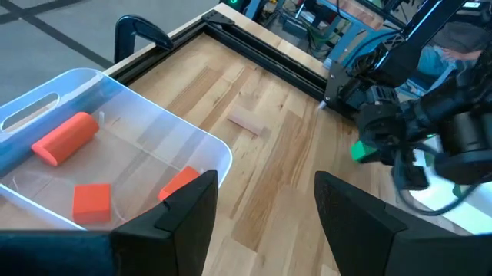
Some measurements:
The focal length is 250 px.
If the red block seen at (91, 211) slid straight toward the gripper, which way would it move across this image, left or right?
right
Of right or left, which half of the picture contains the red block seen at (91, 211)?
left
